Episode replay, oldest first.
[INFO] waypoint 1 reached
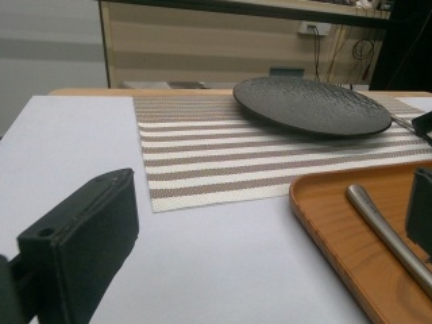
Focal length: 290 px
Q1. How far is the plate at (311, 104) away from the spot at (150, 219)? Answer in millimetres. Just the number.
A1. 301

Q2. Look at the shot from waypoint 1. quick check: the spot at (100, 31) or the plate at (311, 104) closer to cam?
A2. plate at (311, 104)

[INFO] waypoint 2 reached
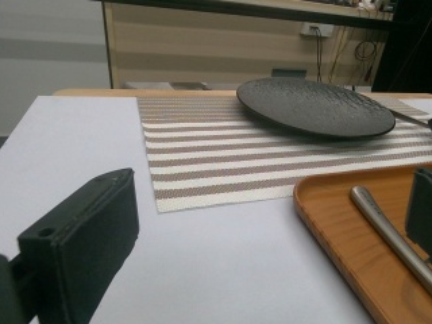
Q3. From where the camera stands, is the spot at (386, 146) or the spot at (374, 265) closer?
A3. spot at (374, 265)

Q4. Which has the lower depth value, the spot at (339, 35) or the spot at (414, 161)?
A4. spot at (414, 161)

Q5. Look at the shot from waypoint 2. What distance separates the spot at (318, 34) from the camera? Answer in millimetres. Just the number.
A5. 1484

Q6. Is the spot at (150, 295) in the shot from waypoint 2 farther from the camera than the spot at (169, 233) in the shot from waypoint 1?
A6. No.

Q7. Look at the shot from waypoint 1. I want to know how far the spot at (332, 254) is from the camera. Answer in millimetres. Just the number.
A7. 169

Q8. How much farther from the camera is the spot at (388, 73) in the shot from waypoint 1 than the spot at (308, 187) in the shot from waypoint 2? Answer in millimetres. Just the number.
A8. 1157

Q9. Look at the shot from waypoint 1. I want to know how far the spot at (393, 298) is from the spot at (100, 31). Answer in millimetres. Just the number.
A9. 1358

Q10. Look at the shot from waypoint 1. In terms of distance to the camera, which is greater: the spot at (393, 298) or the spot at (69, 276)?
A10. spot at (393, 298)

